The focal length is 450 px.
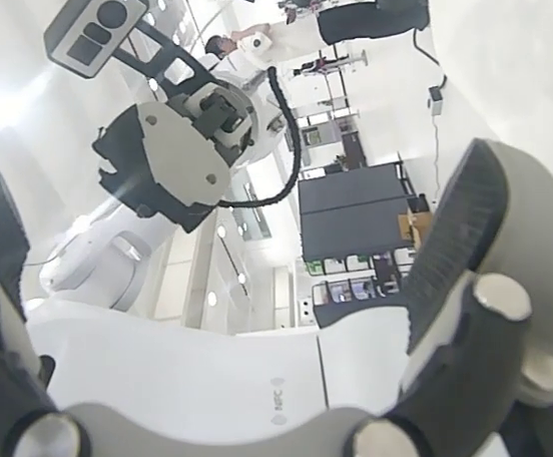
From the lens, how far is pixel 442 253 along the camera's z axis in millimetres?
96

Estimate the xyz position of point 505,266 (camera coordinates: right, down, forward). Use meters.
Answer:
(0.038, 0.005, 0.085)

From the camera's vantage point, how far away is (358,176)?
5420 millimetres

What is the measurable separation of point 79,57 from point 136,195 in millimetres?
122

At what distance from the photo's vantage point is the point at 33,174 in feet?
16.71

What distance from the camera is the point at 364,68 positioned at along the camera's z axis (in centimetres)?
521.0

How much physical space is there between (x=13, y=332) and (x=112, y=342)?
0.43 metres

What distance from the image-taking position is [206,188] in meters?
0.22

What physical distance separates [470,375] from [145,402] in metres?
0.42

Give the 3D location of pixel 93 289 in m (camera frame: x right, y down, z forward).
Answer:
(-0.269, 0.083, 0.651)

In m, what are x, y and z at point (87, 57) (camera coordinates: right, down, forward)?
(-0.121, -0.109, 0.258)

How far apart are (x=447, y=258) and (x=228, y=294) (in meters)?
6.66

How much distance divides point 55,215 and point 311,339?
5742mm

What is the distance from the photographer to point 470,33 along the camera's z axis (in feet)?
1.55

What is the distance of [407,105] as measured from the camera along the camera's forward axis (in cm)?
437.4

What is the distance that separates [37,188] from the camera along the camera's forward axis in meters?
5.16

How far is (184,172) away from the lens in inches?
8.34
